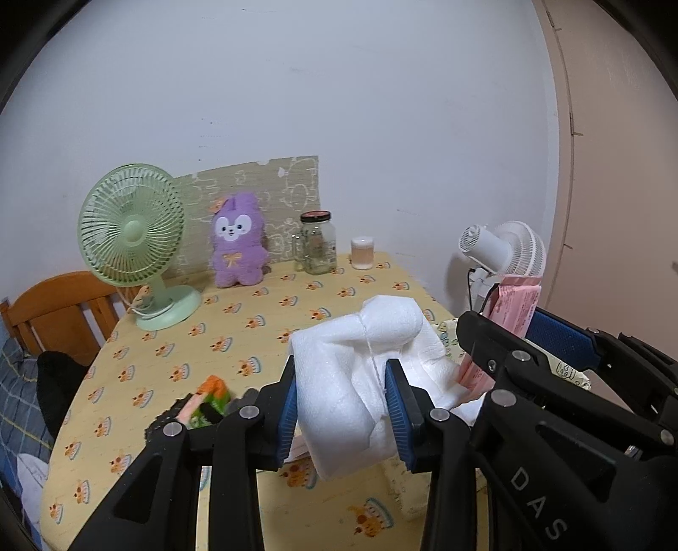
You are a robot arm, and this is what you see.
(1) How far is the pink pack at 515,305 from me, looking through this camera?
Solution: Depth: 105 mm.
